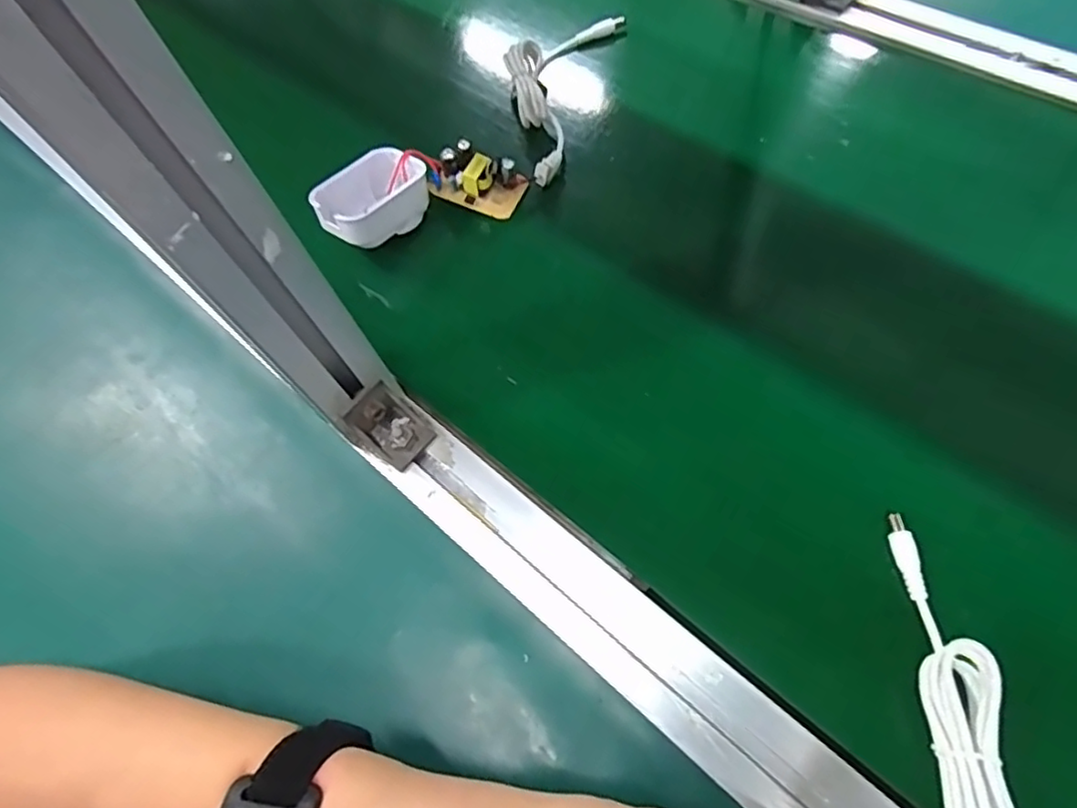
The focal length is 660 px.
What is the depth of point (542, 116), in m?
0.449
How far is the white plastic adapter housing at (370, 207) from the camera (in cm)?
41.4
